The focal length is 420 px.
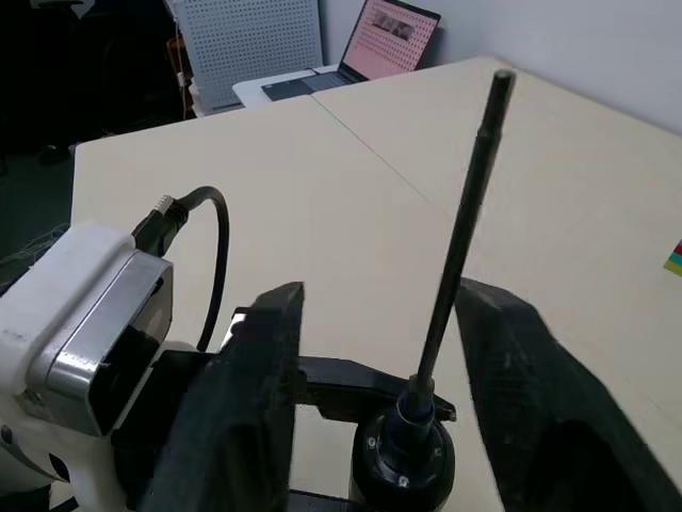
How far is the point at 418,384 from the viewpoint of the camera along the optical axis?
0.110m

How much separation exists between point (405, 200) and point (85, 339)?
42.2cm

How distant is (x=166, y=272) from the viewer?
0.115 metres

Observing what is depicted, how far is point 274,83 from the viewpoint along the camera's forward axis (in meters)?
1.192

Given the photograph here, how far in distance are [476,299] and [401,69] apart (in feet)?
3.388

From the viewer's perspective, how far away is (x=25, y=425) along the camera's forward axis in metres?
0.109

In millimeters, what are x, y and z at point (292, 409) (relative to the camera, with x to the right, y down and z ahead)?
(-9, 27, 76)

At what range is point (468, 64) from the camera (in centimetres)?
81.0

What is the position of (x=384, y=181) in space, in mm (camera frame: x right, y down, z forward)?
(54, -95, 516)

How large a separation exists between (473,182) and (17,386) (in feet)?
0.346

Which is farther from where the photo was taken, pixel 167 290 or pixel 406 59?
pixel 406 59

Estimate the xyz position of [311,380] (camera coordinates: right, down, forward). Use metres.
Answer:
(-0.010, 0.043, 0.147)

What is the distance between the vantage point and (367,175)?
1.735 ft

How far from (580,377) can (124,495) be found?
139 millimetres

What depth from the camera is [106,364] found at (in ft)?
0.313

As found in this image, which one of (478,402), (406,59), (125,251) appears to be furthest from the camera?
(406,59)

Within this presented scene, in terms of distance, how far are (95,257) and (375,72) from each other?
110.1 cm

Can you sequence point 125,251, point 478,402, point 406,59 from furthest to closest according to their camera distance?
1. point 406,59
2. point 125,251
3. point 478,402

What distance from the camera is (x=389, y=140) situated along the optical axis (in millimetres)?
599

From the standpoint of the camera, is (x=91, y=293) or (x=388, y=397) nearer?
(x=91, y=293)

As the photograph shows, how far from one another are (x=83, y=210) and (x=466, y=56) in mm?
798

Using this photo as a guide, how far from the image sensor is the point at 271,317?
77mm

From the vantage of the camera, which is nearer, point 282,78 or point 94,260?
point 94,260
